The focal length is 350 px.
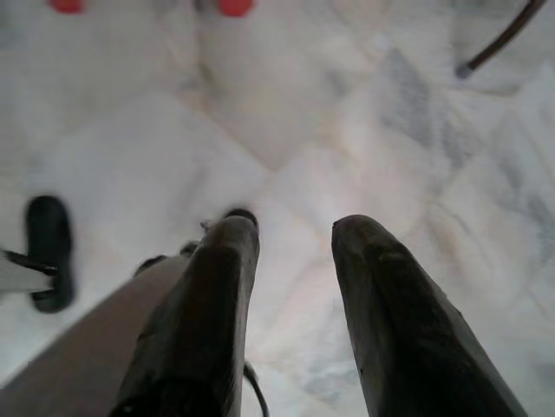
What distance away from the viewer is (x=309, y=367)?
687 mm

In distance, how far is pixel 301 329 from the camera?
678mm

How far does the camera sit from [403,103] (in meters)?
0.67

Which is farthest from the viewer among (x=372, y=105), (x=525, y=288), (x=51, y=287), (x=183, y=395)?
(x=525, y=288)

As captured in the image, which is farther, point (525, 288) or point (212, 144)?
point (525, 288)

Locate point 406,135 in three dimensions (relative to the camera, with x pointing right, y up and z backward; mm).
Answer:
(254, 135, -679)

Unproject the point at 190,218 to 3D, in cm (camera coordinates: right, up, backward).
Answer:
(-15.6, -2.6, -63.4)

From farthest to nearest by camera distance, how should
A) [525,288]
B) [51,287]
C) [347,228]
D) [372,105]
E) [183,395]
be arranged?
[525,288] > [372,105] > [51,287] > [347,228] > [183,395]

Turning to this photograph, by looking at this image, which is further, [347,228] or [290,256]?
[290,256]

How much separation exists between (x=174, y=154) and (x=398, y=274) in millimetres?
602

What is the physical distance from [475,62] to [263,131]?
419 millimetres

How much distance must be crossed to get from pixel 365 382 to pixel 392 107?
67.0 cm

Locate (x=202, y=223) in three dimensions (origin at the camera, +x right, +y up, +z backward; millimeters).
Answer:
(-135, -36, -637)

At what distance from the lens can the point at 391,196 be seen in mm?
685

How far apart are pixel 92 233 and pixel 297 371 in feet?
1.53

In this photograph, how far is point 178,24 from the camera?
609 mm

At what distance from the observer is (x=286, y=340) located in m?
0.68

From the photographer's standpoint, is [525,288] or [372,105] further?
[525,288]

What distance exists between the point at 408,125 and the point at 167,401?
70.4cm

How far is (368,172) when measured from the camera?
67.4 centimetres

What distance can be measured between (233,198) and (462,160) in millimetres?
466

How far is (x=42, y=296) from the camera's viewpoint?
0.58 meters

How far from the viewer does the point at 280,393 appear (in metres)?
0.68
